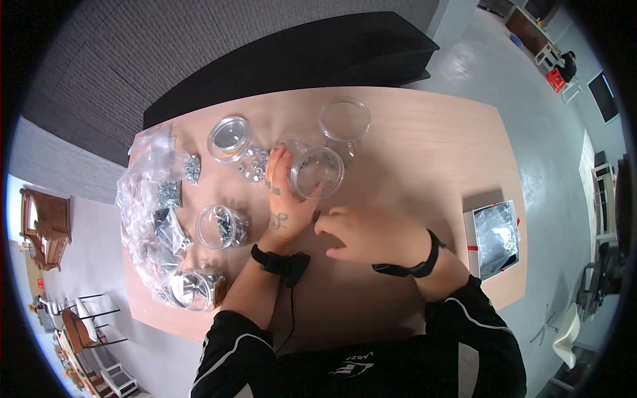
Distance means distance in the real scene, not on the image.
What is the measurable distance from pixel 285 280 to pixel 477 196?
50.7 cm

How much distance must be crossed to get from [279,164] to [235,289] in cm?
23.9

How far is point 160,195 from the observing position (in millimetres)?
418

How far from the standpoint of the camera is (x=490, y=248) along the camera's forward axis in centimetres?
37.5

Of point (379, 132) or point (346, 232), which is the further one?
point (379, 132)

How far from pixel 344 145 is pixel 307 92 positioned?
0.596 feet

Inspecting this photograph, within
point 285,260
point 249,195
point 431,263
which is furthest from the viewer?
point 249,195

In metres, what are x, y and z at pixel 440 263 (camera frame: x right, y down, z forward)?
(0.205, 0.097, 0.295)

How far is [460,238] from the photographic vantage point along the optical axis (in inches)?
15.77

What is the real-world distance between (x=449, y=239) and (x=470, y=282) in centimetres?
14.2

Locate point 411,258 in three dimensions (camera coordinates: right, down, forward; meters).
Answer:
(0.116, 0.068, 0.235)

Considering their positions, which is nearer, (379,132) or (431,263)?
(431,263)

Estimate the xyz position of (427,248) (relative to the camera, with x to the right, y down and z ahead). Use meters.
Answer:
(0.140, 0.056, 0.237)

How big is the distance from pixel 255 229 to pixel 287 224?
0.377 feet

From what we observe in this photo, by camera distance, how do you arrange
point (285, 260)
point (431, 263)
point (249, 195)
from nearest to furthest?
point (431, 263), point (285, 260), point (249, 195)

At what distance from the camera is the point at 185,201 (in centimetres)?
43.9

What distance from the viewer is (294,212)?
344 millimetres

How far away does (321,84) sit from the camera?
95.8 centimetres

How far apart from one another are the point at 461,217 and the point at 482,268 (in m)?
0.148

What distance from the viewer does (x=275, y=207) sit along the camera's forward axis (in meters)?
0.341

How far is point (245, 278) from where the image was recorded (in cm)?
33.8

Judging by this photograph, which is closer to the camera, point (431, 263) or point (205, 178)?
point (431, 263)

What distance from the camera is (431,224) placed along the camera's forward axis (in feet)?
1.365
